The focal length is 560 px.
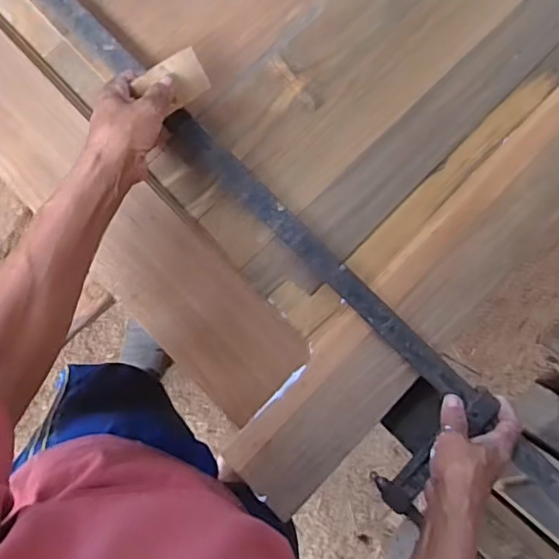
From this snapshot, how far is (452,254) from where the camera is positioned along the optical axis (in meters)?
0.675

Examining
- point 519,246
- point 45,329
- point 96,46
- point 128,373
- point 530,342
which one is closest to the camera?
point 45,329

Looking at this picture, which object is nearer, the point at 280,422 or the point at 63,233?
the point at 63,233

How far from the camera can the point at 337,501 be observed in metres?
1.448

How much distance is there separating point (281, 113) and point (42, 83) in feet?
0.886

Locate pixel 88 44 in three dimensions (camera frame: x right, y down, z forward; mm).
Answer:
(-210, -258, 585)

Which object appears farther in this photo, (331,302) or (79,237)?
(331,302)

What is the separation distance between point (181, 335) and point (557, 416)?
1.120 metres

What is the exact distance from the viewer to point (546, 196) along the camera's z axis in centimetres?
68.4

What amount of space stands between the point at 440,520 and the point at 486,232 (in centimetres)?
31.3

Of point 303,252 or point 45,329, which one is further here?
point 303,252

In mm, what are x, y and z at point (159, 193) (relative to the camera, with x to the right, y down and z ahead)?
(-136, -98, 625)

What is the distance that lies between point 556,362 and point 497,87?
102.5 centimetres

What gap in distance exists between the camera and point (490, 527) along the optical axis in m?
1.338

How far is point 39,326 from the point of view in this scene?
45.5 cm

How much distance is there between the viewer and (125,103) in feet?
1.644

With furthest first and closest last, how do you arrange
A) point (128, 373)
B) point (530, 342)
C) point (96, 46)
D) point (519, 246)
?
1. point (530, 342)
2. point (128, 373)
3. point (519, 246)
4. point (96, 46)

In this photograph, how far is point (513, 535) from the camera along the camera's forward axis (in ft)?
4.192

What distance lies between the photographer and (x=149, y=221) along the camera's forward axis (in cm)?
61.9

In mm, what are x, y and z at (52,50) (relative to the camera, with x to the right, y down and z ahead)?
(-257, -260, 604)

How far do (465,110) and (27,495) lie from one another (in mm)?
630

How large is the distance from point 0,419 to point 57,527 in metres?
0.107

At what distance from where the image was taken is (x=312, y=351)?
0.655m
